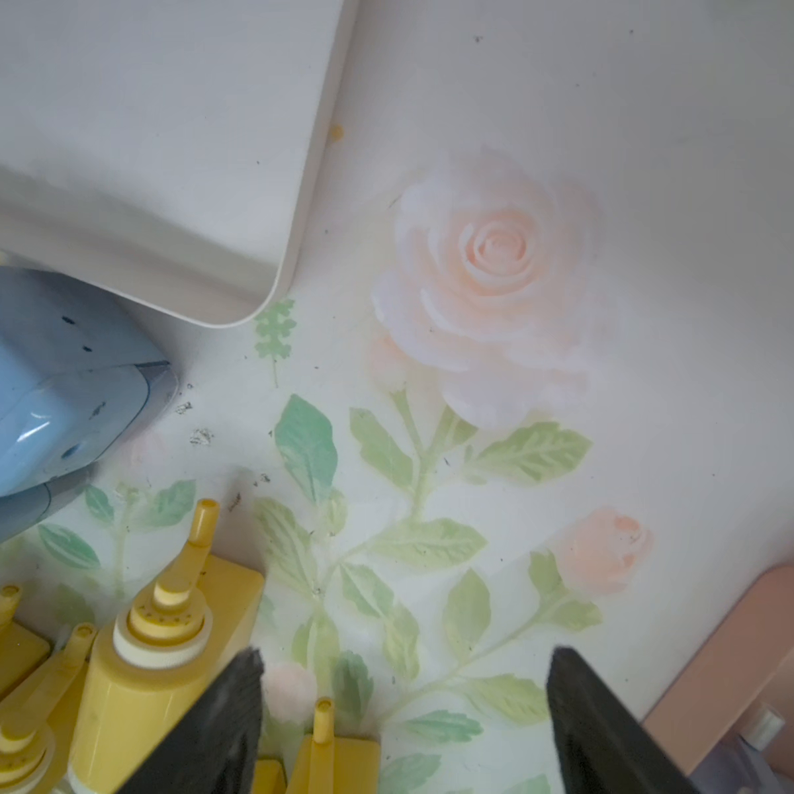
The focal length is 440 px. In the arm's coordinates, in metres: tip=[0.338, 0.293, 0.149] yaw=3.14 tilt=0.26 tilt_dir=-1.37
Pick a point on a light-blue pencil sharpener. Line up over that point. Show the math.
Light-blue pencil sharpener: pixel (8, 359)
Where the gripper would land: (423, 460)
Error right in the picture ~ -0.145 m
Error up in the picture ~ 0.054 m
Picture right, in the arm's axes = (cos(yaw), sin(yaw)) = (cos(3.14), sin(3.14)) = (-1.000, 0.002)
Picture up, in the arm's axes = (-sin(yaw), cos(yaw)) = (-0.002, -1.000)
Move = error right * picture right + error up * picture up = -0.145 * (-1.000, 0.002) + 0.054 * (-0.002, -1.000) = (0.145, -0.054) m
New position = tip + move = (0.338, 0.293) + (0.145, -0.054) = (0.483, 0.239) m
Distance to move = sqrt(0.145**2 + (-0.054)**2) = 0.155 m
Already lined up (within 0.02 m)? 0.155 >= 0.02, so no
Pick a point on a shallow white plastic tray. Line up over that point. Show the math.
Shallow white plastic tray: pixel (105, 136)
Where the gripper would land: (423, 460)
Error right in the picture ~ -0.145 m
Error up in the picture ~ 0.142 m
Picture right, in the arm's axes = (cos(yaw), sin(yaw)) = (cos(3.14), sin(3.14)) = (-1.000, 0.002)
Picture up, in the arm's axes = (-sin(yaw), cos(yaw)) = (-0.002, -1.000)
Move = error right * picture right + error up * picture up = -0.145 * (-1.000, 0.002) + 0.142 * (-0.002, -1.000) = (0.145, -0.142) m
New position = tip + move = (0.338, 0.293) + (0.145, -0.142) = (0.483, 0.151) m
Distance to move = sqrt(0.145**2 + (-0.142)**2) = 0.203 m
Already lined up (within 0.02 m)? 0.203 >= 0.02, so no
